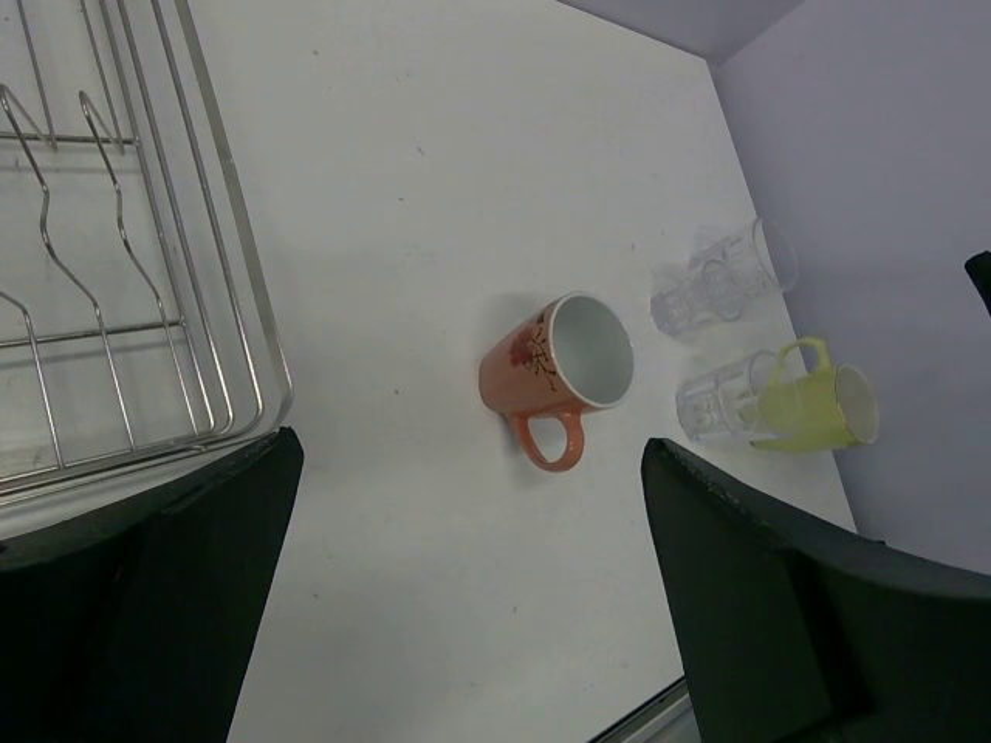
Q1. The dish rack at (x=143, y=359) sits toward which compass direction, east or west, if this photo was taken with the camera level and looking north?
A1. West

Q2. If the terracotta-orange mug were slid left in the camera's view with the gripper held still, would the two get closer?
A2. Yes

